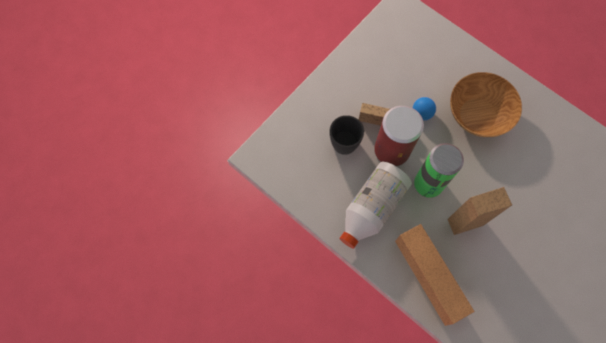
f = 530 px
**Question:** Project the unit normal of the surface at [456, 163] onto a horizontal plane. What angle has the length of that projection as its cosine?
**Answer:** Approx. 89°

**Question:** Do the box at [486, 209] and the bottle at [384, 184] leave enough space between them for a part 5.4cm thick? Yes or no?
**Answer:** Yes

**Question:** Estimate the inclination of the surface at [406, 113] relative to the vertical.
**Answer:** Approx. 90°

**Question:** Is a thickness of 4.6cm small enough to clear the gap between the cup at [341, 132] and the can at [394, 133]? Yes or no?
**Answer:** No

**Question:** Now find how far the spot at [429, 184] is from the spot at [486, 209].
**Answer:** Approx. 11.1cm

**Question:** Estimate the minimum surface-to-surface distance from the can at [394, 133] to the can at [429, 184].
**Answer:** Approx. 3.0cm

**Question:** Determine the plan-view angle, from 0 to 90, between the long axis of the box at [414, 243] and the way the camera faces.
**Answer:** Approx. 27°

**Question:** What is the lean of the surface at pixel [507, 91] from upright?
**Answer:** Approx. 26°

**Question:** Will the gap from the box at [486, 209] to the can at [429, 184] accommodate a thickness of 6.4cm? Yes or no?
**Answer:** No

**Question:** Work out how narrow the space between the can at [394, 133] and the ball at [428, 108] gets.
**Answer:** Approx. 4.0cm

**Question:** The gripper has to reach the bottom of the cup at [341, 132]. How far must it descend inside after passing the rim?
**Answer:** Approx. 5.1cm

